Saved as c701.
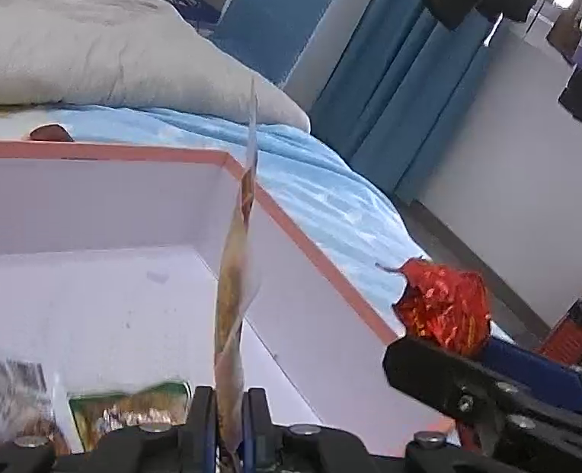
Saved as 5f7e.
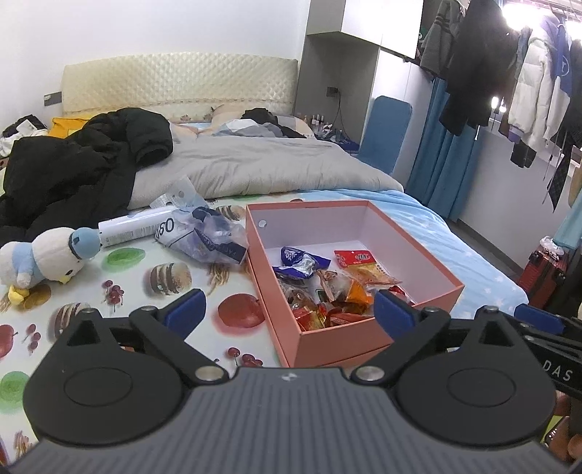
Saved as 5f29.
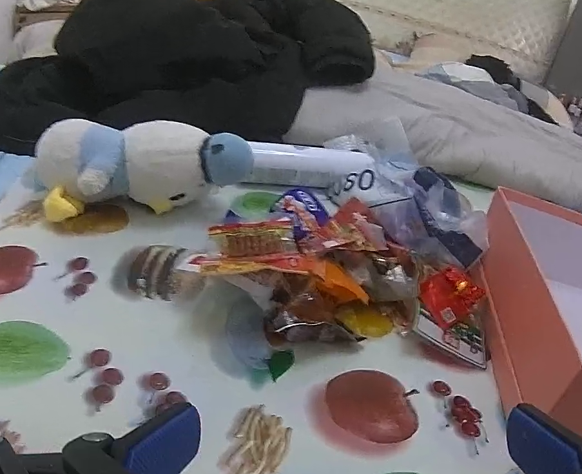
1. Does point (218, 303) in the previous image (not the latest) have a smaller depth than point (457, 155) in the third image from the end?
Yep
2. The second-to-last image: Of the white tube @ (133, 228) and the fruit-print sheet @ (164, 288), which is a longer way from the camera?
white tube
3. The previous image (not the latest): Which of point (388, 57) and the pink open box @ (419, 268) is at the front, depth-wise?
pink open box @ (419, 268)
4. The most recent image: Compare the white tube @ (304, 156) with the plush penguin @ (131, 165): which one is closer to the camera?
plush penguin
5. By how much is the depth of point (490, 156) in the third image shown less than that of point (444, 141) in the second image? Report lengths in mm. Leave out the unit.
1156
